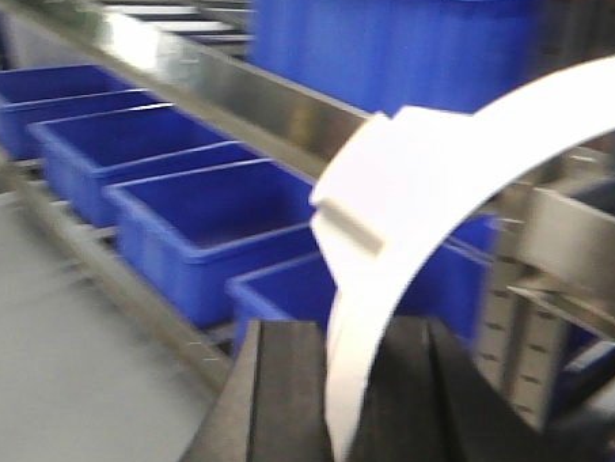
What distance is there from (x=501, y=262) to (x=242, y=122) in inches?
15.42

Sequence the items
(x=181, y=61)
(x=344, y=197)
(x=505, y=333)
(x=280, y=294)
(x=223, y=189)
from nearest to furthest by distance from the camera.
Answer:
(x=344, y=197) → (x=505, y=333) → (x=181, y=61) → (x=280, y=294) → (x=223, y=189)

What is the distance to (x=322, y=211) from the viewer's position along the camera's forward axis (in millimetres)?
118

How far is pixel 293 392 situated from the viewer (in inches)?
3.61

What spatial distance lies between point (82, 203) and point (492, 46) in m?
1.112

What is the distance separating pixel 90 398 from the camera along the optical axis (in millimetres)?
1421

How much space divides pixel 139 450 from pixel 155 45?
0.710 m

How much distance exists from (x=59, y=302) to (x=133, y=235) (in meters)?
0.630

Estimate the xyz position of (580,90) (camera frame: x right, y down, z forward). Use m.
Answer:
(0.040, -0.021, 0.095)

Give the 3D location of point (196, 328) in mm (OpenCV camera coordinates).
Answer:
(-208, 182, 1292)

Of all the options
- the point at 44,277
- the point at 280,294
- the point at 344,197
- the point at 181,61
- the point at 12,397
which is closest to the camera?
the point at 344,197

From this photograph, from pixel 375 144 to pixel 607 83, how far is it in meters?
0.038

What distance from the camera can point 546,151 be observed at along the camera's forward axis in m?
0.092

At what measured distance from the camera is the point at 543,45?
2.095ft

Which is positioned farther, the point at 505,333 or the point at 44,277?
the point at 44,277

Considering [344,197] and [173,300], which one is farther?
[173,300]

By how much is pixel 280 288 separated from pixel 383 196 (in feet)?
3.284

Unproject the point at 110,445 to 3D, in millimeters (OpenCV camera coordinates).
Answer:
(-354, 385, 1270)

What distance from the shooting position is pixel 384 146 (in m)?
0.112

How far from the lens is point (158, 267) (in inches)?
47.47

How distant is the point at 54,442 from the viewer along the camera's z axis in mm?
1325

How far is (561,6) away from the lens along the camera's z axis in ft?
2.032
